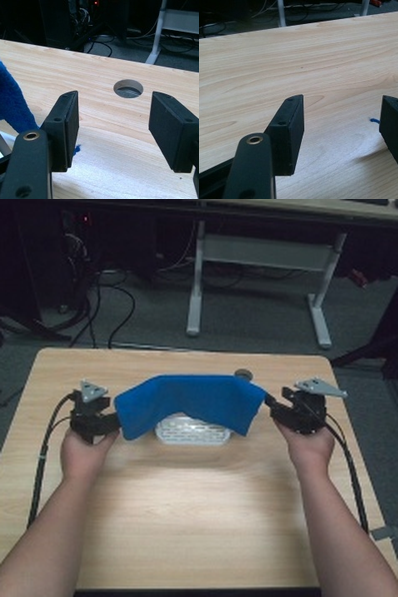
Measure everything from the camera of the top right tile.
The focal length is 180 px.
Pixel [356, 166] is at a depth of 16 centimeters.
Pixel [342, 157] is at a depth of 16 centimeters.
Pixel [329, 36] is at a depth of 30 centimeters.
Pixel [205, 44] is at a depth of 29 centimeters.
